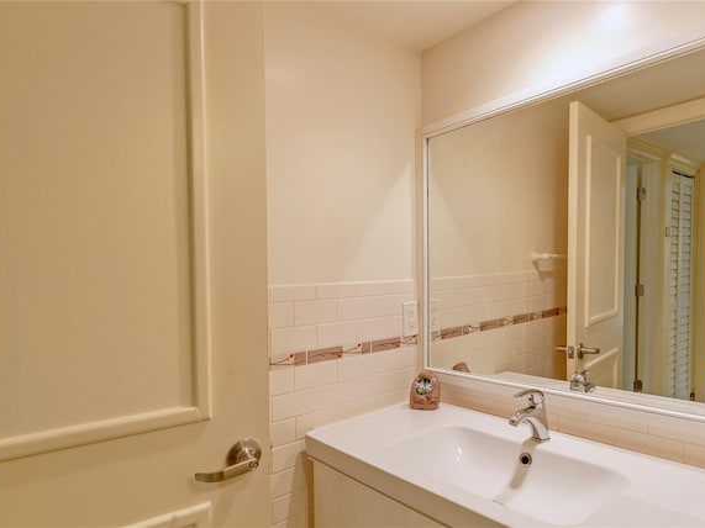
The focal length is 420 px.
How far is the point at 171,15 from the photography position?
0.79 meters

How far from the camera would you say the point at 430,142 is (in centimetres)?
165

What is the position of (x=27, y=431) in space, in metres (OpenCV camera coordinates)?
(-0.51, 0.26, 0.68)

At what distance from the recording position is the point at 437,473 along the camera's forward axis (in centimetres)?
125

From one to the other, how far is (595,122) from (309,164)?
889mm

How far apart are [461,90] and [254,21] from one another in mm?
894

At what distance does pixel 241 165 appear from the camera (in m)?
0.86

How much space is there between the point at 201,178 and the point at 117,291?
0.25 metres

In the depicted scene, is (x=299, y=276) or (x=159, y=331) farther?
(x=299, y=276)

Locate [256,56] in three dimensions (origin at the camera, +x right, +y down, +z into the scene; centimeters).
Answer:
(-20, -43, 88)

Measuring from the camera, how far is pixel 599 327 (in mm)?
1296

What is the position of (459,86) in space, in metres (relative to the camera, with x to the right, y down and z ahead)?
(0.39, -0.65, 1.54)

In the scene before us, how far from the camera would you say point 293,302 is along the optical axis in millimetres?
1314

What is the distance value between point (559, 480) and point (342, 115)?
4.17 ft

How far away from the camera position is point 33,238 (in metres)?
0.69

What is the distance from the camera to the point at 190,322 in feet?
2.67

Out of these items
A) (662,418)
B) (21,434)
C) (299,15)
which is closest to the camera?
(21,434)

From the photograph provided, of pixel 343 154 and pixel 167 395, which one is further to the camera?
pixel 343 154

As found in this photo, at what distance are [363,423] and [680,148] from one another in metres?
1.21

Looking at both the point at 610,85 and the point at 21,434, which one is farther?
the point at 610,85

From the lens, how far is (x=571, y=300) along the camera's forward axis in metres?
1.36

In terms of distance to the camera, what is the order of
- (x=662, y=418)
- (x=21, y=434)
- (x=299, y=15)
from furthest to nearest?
(x=299, y=15) > (x=662, y=418) > (x=21, y=434)

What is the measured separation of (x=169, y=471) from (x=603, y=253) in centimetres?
127
